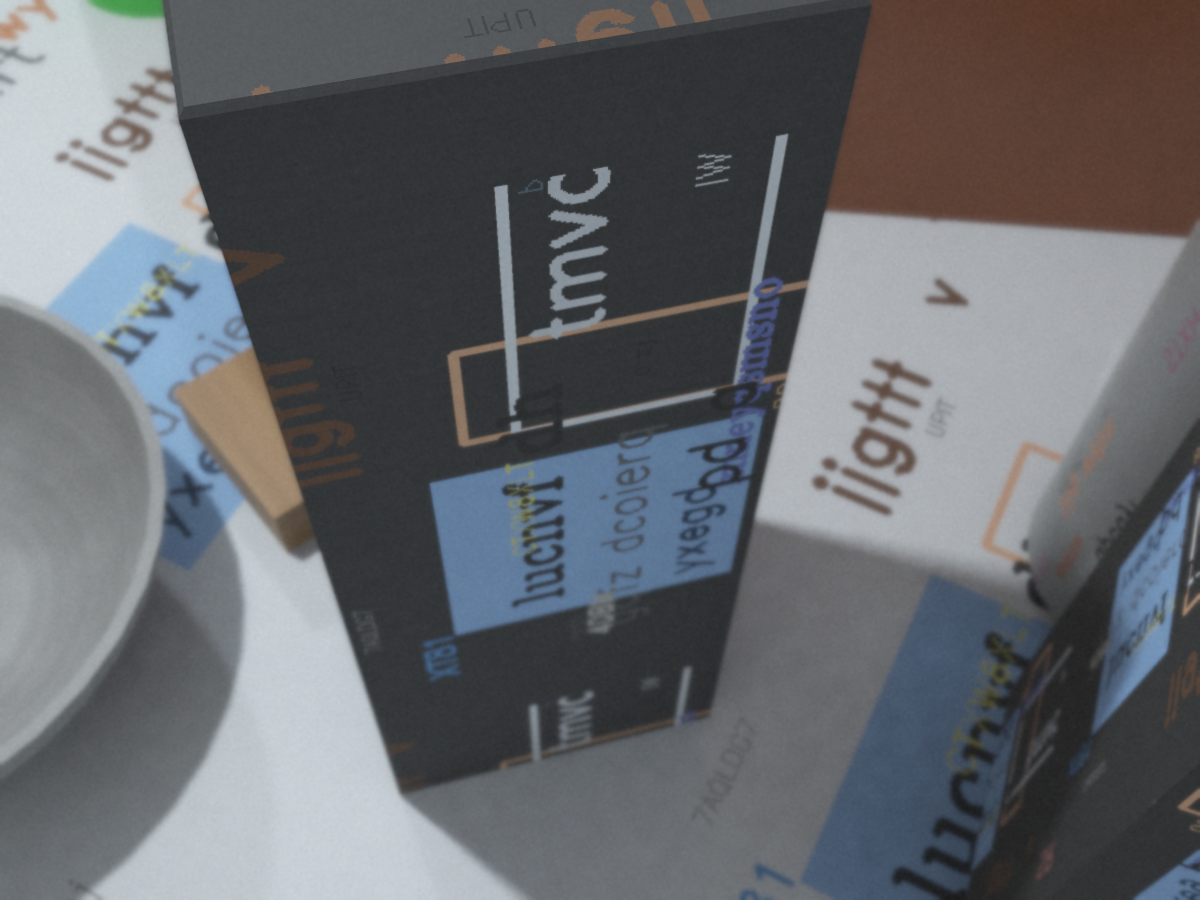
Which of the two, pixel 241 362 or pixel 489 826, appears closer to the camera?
pixel 489 826

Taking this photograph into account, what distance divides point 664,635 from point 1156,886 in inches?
3.75

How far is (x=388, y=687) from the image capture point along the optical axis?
238 millimetres

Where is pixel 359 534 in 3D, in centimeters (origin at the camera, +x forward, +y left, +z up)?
(19.2, 3.5, -1.2)

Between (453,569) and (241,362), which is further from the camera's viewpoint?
(241,362)

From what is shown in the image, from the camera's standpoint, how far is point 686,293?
16.6cm

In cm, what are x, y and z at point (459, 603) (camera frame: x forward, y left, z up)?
(21.8, 2.3, -2.5)

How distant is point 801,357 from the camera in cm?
35.1

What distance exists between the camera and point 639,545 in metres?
0.218

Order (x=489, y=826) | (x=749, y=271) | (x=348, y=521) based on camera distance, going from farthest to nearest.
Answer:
(x=489, y=826) → (x=348, y=521) → (x=749, y=271)

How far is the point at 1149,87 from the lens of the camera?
33.4 cm

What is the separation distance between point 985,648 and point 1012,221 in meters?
0.135

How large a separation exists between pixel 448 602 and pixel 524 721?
60 millimetres

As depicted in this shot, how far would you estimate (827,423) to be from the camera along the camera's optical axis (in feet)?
1.113

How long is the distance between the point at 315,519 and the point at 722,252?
0.227 ft

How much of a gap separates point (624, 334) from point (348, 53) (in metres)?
0.055

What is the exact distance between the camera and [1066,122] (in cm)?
34.5

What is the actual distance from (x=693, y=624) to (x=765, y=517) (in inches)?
3.09

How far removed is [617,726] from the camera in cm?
28.4

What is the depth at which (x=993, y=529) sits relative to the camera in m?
0.323

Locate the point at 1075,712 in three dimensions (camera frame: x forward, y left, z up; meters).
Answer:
(0.228, -0.082, -0.045)

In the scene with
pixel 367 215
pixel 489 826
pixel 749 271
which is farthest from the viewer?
pixel 489 826
